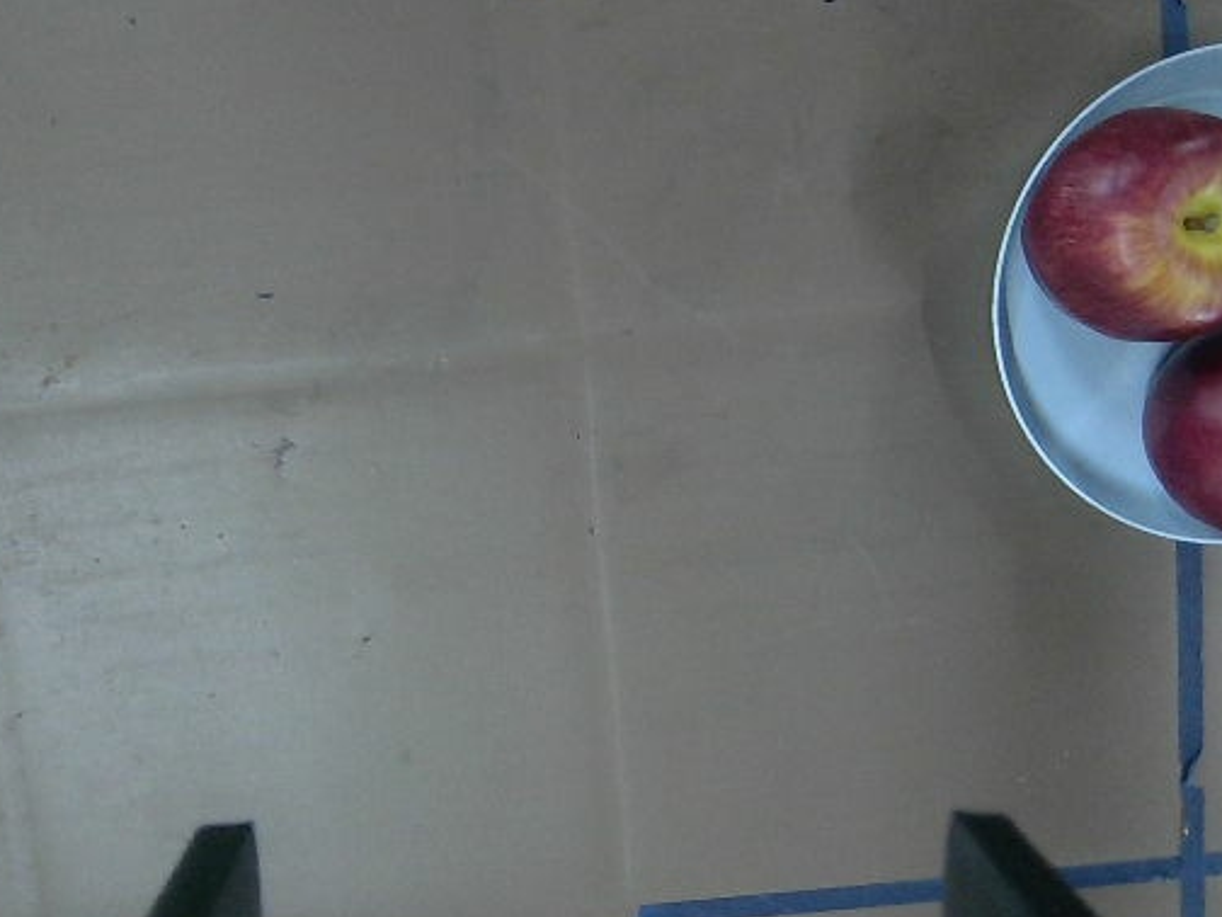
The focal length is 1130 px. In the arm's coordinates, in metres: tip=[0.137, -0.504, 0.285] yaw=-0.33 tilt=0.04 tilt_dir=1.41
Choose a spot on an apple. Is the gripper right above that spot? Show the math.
Apple: at (1155, 214)
Going straight down, the gripper lands at: (554, 542)
Error right in the image ≈ 0.193 m
Error up in the image ≈ 0.114 m
Image right, in the arm's axes = (cos(yaw), sin(yaw)) = (cos(-0.33), sin(-0.33)) = (0.946, -0.324)
Image up, in the arm's axes = (-sin(yaw), cos(yaw)) = (0.324, 0.946)
Move = error right × image right + error up × image up = 0.193 × (0.946, -0.324) + 0.114 × (0.324, 0.946) = (0.220, 0.045) m
New position = tip + move = (0.137, -0.504) + (0.220, 0.045) = (0.357, -0.459) m
Distance to move = √(0.220² + 0.045²) = 0.225 m
Lined up (within 0.02 m)? 0.225 ≥ 0.02, so no
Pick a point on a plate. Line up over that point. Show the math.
Plate: at (1075, 384)
Going straight down, the gripper lands at: (554, 542)
Error right in the image ≈ 0.201 m
Error up in the image ≈ 0.058 m
Image right, in the arm's axes = (cos(yaw), sin(yaw)) = (cos(-0.33), sin(-0.33)) = (0.946, -0.324)
Image up, in the arm's axes = (-sin(yaw), cos(yaw)) = (0.324, 0.946)
Move = error right × image right + error up × image up = 0.201 × (0.946, -0.324) + 0.058 × (0.324, 0.946) = (0.209, -0.010) m
New position = tip + move = (0.137, -0.504) + (0.209, -0.010) = (0.346, -0.514) m
Distance to move = √(0.209² + (-0.010)²) = 0.209 m
Already lined up (within 0.02 m)? 0.209 ≥ 0.02, so no
